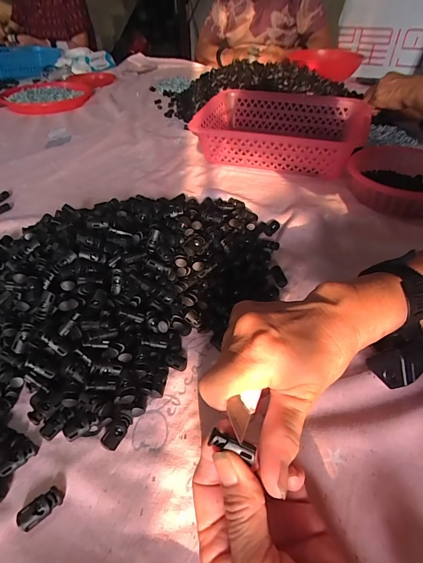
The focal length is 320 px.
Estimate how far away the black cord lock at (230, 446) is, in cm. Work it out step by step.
Opposite edges: (210, 435), (255, 458)
Actual size ≈ 2.9 cm
Size in pixels = √((255 − 210)² + (458 − 435)²) = 51 px
Depth = focal length × actual size ÷ size in pixels = 320 × 2.9 ÷ 51 = 18.2 cm
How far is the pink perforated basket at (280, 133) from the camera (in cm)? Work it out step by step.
Opposite edges: (188, 125), (367, 139)
Actual size ≈ 35.9 cm
Size in pixels = √((367 − 188)² + (139 − 125)²) = 180 px
Depth = focal length × actual size ÷ size in pixels = 320 × 35.9 ÷ 180 = 63.8 cm
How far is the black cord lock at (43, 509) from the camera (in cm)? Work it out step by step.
Opposite edges: (17, 526), (61, 490)
Actual size ≈ 3.9 cm
Size in pixels = √((61 − 17)² + (526 − 490)²) = 57 px
Depth = focal length × actual size ÷ size in pixels = 320 × 3.9 ÷ 57 = 21.9 cm
